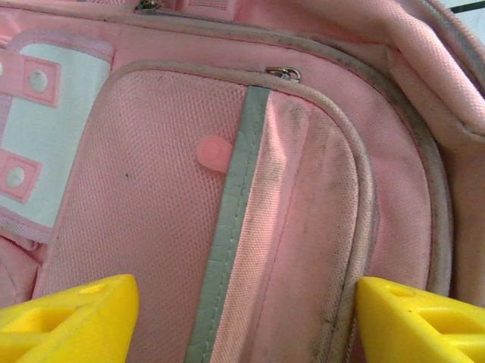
Prompt: Does a rightward nudge carry the pink buckle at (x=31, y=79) toward the centre or away from the centre of the image?
Response: toward the centre

Prompt: From the camera's point of view, which way should the gripper move to get away from the pink buckle, right or left?
Response: right

